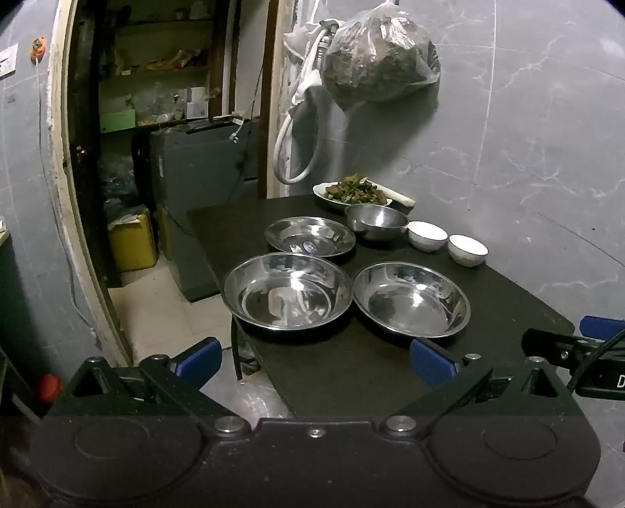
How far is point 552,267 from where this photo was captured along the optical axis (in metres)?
0.410

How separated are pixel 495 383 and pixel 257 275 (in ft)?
1.174

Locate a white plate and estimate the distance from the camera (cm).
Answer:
[354, 192], 67.0 cm

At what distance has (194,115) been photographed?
5.586 feet

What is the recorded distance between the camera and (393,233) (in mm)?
519

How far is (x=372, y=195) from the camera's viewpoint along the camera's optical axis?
26.85 inches

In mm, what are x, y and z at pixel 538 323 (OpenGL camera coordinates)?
(365, -90, -377)

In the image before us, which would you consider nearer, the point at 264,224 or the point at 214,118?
the point at 264,224

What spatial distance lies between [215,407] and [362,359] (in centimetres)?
26.1

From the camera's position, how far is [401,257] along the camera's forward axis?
0.524 m

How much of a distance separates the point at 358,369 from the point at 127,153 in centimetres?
201.0

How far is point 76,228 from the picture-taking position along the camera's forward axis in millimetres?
673

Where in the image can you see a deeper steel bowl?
(376, 222)

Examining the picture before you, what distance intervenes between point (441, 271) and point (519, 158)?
27.1 cm

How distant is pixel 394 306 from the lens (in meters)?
0.376

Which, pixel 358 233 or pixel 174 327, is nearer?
pixel 358 233

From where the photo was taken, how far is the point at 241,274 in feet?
1.284

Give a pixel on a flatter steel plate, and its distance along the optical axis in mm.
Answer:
[309,237], 548 mm

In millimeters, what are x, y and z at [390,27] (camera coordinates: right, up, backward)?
(149, 497, -436)

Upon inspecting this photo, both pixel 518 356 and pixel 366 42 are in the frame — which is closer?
pixel 518 356

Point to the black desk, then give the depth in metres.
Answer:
(352,371), 0.293 metres
